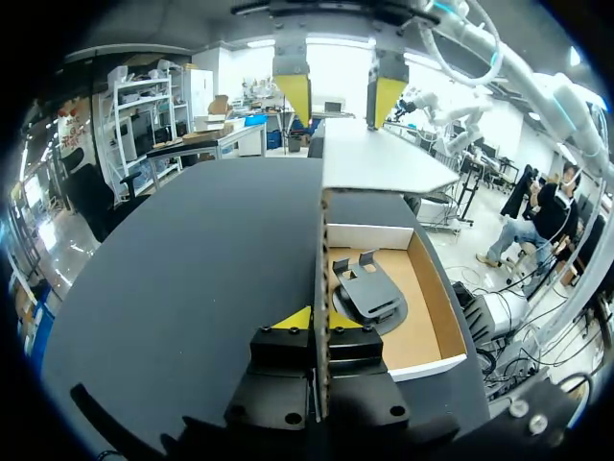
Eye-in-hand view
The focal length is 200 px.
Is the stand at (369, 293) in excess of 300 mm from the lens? No
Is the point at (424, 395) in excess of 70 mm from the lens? Yes
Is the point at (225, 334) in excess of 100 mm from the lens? Yes
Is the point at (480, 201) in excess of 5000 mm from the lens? No
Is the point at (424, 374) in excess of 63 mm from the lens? Yes
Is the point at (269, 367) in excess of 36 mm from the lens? Yes
